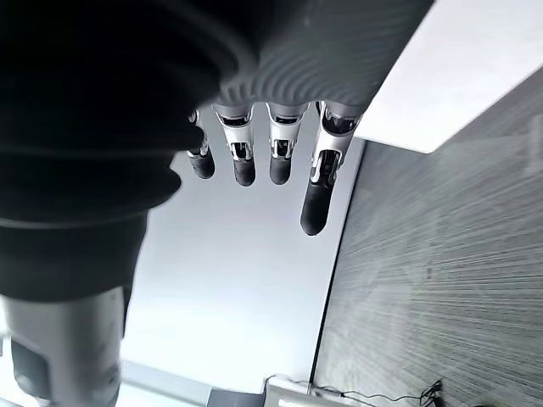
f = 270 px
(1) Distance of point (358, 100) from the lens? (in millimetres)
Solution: Maybe 80 mm.
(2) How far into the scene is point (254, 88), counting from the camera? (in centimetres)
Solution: Around 7.4 cm.
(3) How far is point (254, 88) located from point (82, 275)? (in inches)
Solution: Just about 2.6 in.
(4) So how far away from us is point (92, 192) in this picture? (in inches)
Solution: Depth: 2.0 in.
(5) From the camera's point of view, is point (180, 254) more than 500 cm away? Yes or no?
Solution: No.
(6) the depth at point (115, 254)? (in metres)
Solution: About 0.065 m.
